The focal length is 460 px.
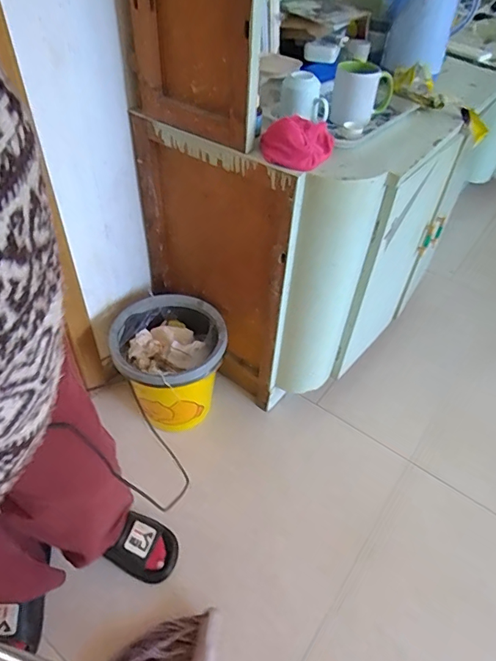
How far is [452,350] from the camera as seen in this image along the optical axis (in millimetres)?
1568

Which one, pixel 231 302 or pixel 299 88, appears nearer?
pixel 299 88

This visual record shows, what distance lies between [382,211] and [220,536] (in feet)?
2.518

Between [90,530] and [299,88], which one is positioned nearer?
[90,530]

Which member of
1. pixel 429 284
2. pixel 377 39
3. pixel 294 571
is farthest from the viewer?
pixel 429 284

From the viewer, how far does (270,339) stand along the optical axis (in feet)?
3.504

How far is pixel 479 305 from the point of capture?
163.0 centimetres

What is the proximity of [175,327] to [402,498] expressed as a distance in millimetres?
692

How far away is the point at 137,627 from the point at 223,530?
0.813 feet

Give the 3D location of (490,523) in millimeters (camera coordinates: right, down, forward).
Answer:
(565, 450, 1060)

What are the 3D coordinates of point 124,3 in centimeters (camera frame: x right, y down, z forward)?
(-20.2, -53.6, 74.8)

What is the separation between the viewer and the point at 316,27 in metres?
0.968

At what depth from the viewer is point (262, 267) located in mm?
929

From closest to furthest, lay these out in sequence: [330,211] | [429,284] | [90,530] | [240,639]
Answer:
1. [90,530]
2. [330,211]
3. [240,639]
4. [429,284]

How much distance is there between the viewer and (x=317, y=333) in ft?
3.379

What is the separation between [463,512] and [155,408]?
0.770 m

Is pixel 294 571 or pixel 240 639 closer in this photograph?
pixel 240 639

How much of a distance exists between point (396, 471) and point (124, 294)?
32.68 inches

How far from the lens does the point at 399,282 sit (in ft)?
3.793

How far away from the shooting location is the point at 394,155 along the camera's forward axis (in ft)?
2.651

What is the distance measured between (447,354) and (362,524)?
29.41 inches

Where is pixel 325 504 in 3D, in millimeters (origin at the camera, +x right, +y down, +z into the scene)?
(186, 416, 1085)

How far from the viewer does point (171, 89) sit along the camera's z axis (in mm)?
812
